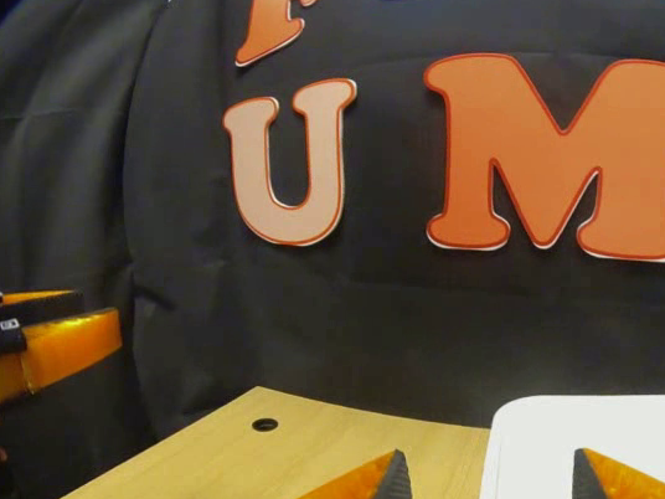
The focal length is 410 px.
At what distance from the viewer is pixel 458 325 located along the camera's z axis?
0.574 metres

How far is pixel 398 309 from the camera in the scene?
0.622 metres

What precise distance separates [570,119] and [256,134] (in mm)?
515

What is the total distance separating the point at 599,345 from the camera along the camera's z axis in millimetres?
458

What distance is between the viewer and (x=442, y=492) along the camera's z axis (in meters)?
0.451

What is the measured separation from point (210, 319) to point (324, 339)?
278 millimetres

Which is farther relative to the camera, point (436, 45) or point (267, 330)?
point (267, 330)

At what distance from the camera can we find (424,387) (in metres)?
0.642

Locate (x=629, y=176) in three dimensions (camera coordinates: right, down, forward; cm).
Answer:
(34.8, -11.3, 38.2)

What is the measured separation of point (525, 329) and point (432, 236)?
20.6cm

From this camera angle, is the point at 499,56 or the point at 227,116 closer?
the point at 499,56

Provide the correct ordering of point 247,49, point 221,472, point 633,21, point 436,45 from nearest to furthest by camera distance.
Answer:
point 633,21 → point 436,45 → point 221,472 → point 247,49

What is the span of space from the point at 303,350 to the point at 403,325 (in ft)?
0.783

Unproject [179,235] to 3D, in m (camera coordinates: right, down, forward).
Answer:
(-0.328, -0.040, 0.798)

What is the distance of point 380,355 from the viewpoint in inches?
26.41

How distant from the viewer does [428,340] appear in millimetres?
610

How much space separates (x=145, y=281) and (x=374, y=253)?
0.503 m

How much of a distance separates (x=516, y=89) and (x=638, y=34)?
19.2 cm

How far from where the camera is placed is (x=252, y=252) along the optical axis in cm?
76.9

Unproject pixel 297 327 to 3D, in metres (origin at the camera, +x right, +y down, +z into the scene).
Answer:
(-0.073, 0.163, 0.756)

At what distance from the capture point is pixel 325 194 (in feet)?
2.093

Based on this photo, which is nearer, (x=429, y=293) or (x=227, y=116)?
(x=429, y=293)

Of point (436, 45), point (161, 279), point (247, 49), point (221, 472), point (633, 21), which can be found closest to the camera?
point (633, 21)
